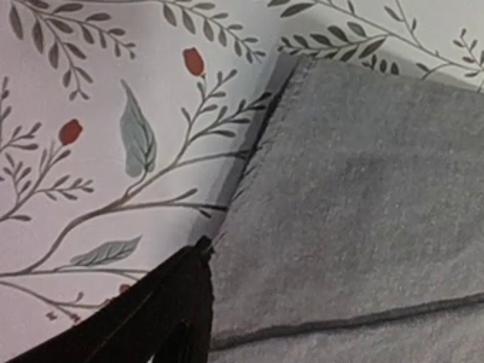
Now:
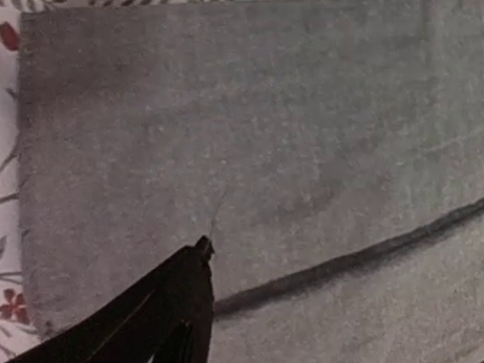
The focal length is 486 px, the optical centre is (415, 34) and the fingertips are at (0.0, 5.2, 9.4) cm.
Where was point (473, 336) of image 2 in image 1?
out of view
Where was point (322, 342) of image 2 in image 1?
out of view
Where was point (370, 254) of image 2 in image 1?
[466, 301]
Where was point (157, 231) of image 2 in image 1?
[325, 250]
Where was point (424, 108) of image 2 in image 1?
out of view
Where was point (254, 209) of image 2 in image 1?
[404, 248]
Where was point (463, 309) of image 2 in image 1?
out of view
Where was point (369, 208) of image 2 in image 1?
[479, 264]
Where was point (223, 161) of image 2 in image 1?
[397, 205]
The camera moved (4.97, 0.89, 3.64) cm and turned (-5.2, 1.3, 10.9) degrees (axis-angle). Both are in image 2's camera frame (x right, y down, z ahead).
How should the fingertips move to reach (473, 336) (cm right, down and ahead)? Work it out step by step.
In image 1: out of view, so can't triangulate
Depth ≈ 21.2 cm
Right of the camera ≈ 2.9 cm
Down from the camera ≈ 15.3 cm
From the fingertips = (right, down, depth) − fingertips = (2.9, 15.3, 21.2) − (0.0, 5.2, 9.4) = (2.9, 10.1, 11.8) cm
If I closed now, would that point be between the fingertips? no
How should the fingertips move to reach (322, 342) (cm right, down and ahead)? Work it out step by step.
In image 1: out of view, so can't triangulate
Depth ≈ 17.2 cm
Right of the camera ≈ -3.9 cm
Down from the camera ≈ 12.8 cm
From the fingertips = (right, down, depth) − fingertips = (-3.9, 12.8, 17.2) − (0.0, 5.2, 9.4) = (-3.9, 7.6, 7.8) cm
If I closed now, would that point be between the fingertips? no
